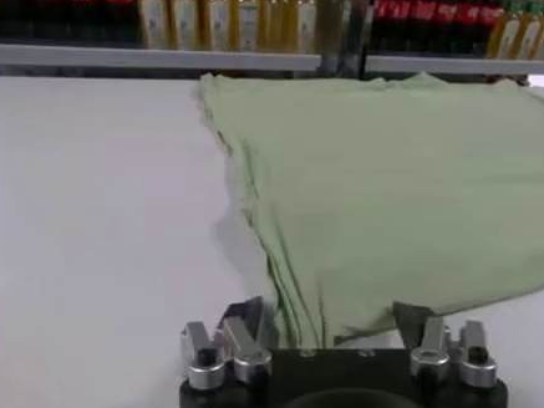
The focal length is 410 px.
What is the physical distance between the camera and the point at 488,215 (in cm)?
31.9

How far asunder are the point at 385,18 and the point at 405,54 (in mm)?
116

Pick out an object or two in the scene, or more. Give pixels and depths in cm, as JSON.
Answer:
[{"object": "shirt", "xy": [441, 164], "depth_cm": 39.6}]

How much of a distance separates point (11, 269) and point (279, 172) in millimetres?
204

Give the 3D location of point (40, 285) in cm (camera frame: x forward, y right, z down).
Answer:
(24.3, -13.2, 4.7)

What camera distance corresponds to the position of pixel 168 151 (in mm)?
396

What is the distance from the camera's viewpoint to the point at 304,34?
3.423 feet

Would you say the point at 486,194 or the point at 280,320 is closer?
the point at 280,320

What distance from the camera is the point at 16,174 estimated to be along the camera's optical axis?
0.34 m

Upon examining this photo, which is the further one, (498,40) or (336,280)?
(498,40)

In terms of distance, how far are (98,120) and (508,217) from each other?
405 millimetres

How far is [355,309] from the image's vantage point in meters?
0.25

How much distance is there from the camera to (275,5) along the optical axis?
1005mm

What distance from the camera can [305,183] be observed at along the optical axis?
0.34 meters

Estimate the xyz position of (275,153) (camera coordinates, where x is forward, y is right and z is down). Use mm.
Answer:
(394, 4, -48)

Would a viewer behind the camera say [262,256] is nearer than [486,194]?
Yes

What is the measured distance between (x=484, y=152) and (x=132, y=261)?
0.37 m

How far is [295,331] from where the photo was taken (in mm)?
236
